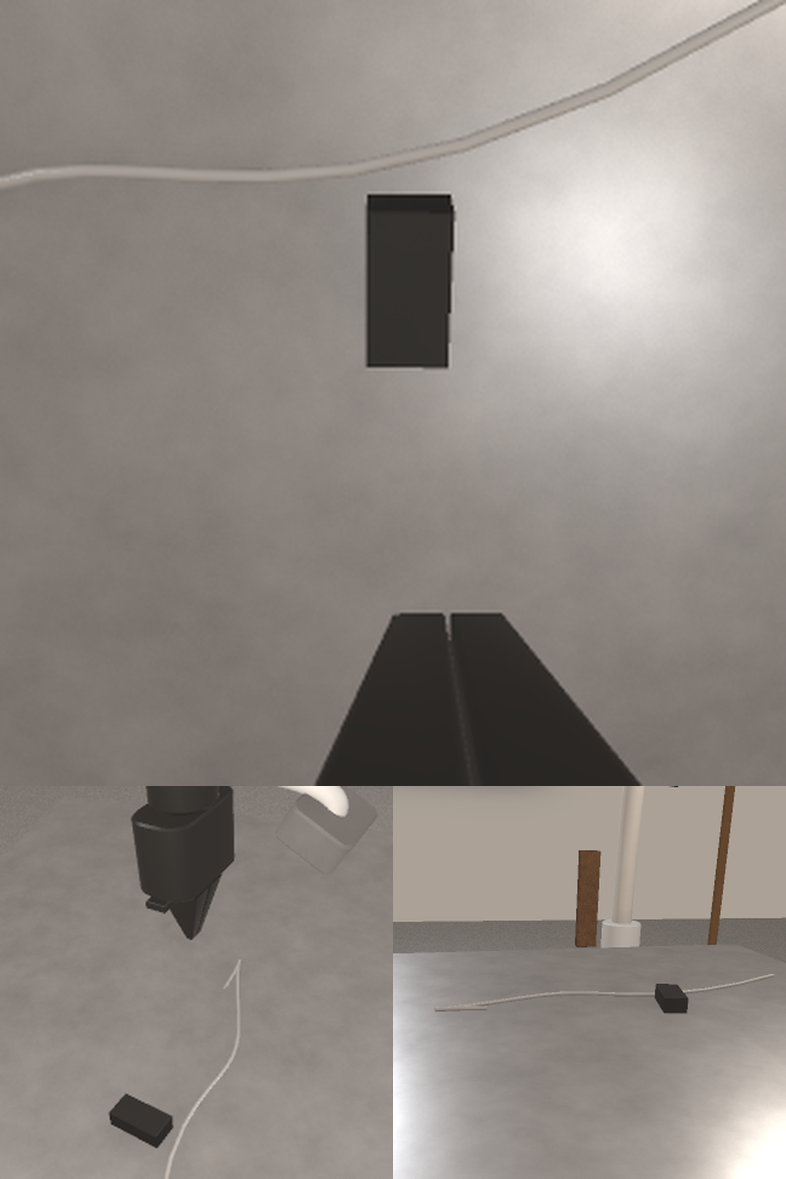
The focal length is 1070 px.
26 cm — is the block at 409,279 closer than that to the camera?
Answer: no
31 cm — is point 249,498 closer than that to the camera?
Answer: no
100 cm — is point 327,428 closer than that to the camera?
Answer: yes
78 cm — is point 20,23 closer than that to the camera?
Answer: yes
